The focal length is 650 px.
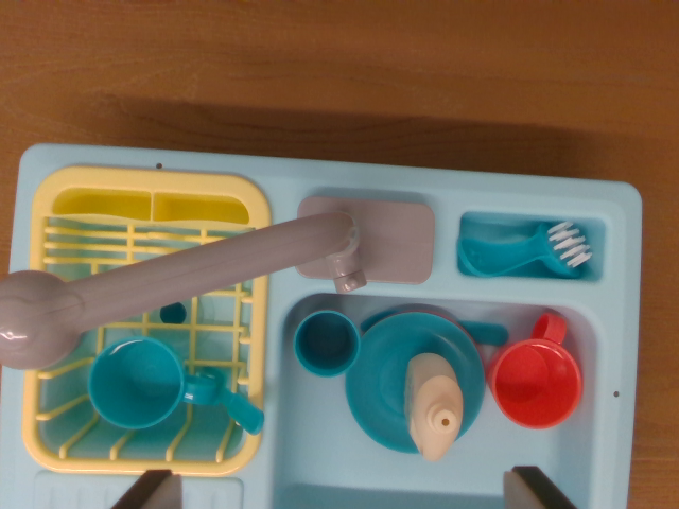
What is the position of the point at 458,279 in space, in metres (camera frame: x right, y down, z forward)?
(0.101, 0.016, 0.572)

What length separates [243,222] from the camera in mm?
581

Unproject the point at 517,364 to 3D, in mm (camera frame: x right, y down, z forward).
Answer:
(167, 99, 627)

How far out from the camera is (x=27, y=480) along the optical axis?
21.21 inches

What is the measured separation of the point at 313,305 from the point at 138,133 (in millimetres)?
268

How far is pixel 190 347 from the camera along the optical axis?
0.617 m

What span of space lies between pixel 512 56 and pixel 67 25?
46.9cm

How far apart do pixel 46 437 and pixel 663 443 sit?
609 mm

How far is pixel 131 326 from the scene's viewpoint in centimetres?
60.1

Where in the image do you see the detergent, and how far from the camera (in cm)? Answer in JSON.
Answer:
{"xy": [432, 405], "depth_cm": 51.2}

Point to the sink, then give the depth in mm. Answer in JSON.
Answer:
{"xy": [318, 445], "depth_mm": 630}

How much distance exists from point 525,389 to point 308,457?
0.724 ft

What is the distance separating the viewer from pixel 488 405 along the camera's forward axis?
0.640 meters

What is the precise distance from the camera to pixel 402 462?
63.4 cm

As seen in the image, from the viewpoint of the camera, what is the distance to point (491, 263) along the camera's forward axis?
0.589 m

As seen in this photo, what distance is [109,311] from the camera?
0.323m
